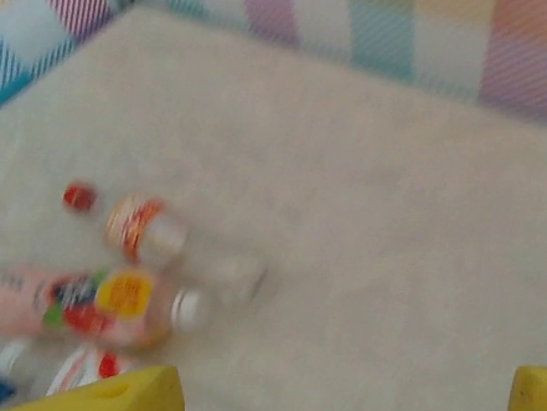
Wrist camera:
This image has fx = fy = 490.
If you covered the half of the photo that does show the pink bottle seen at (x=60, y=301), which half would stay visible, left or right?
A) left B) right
B
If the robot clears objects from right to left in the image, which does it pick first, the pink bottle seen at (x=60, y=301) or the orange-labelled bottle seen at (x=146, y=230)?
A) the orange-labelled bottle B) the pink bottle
A
